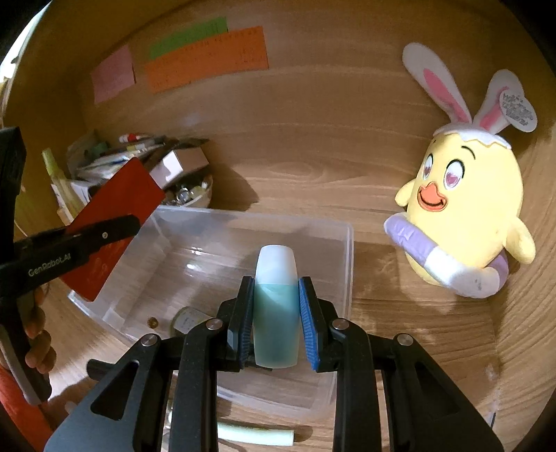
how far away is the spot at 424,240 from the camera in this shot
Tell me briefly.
It's about 15.7 cm away.

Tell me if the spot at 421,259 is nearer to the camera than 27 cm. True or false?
True.

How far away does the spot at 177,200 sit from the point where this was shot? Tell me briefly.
Approximately 28.8 cm.

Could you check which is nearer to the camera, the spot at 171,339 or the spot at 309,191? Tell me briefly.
The spot at 171,339 is the nearer one.

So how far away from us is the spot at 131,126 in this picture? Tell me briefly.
Somewhere near 31.1 cm.

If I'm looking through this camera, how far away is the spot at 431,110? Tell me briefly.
It's roughly 18.6 cm from the lens.

